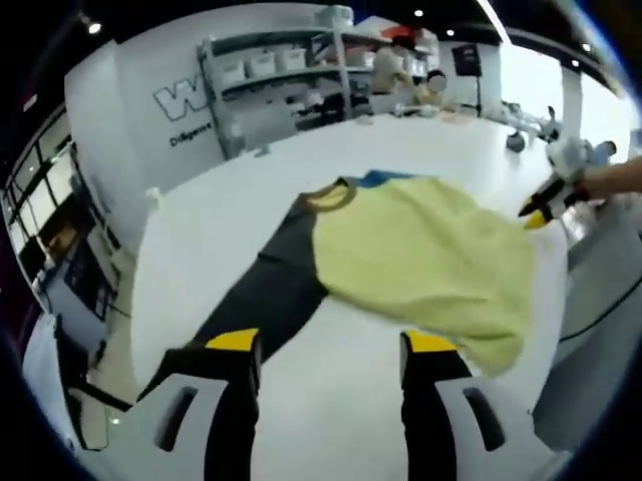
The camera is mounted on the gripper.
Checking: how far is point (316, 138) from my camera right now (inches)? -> 34.7
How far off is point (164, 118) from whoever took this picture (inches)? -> 63.3
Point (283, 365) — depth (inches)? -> 7.8
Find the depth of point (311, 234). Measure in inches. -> 13.4
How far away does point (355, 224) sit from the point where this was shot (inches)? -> 13.7
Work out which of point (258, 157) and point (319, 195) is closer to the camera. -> point (319, 195)
